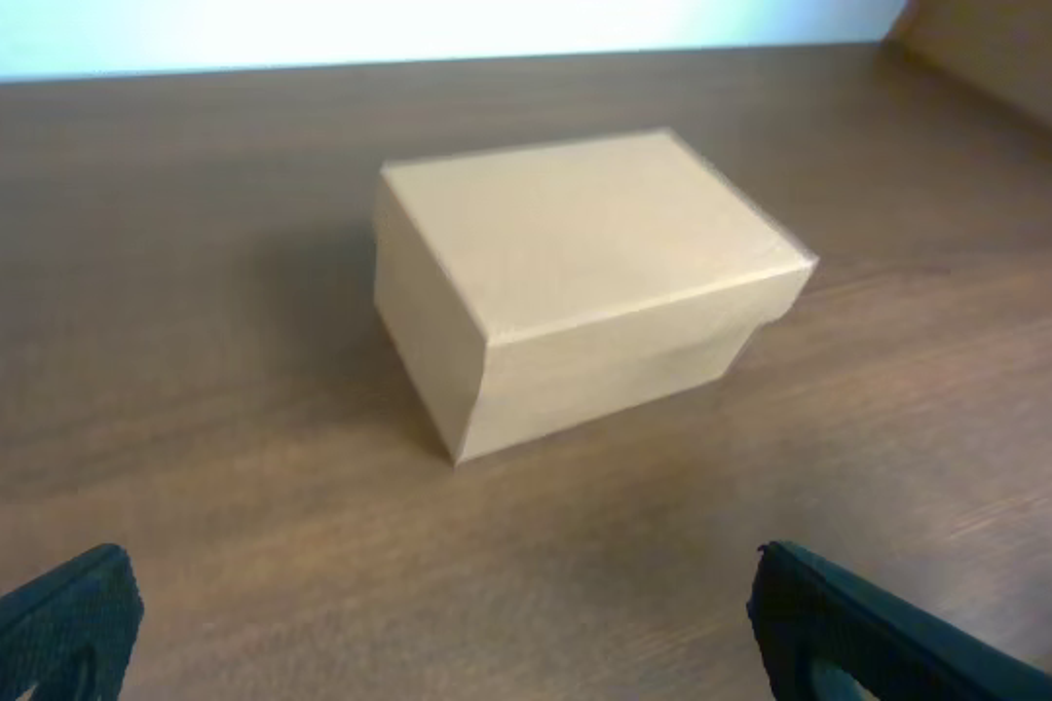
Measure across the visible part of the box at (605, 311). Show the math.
True size ≈ 15.8 cm
Endpoints: (552, 145), (635, 403)
Size in pixels = √((635 - 552)² + (403 - 145)²) = 271 px
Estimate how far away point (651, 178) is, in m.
0.36
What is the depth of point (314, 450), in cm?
33.3
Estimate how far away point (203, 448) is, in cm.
32.5
